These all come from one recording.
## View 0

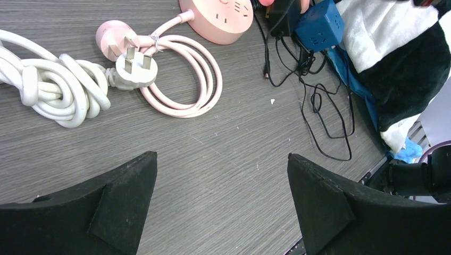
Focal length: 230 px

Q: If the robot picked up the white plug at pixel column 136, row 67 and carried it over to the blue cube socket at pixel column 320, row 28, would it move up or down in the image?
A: up
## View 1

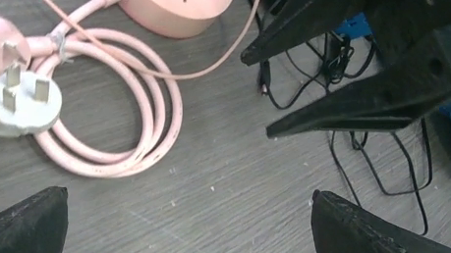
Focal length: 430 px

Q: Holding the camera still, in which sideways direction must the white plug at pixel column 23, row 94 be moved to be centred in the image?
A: right
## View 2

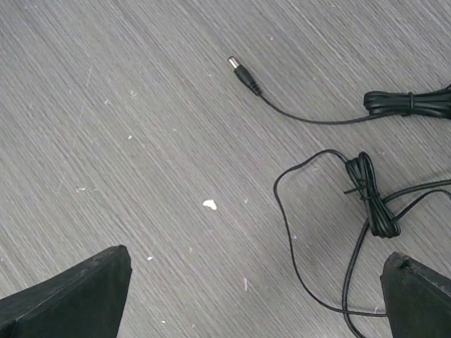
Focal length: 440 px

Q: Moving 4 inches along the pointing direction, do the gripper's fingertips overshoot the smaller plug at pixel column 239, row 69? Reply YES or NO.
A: NO
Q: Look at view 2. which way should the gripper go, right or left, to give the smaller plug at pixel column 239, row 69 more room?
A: right
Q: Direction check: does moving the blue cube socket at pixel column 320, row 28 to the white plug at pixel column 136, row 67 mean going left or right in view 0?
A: left
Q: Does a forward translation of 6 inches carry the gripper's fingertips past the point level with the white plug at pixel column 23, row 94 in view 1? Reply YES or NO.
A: YES
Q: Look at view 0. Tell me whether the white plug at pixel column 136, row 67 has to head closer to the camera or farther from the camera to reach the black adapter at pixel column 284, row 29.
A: farther
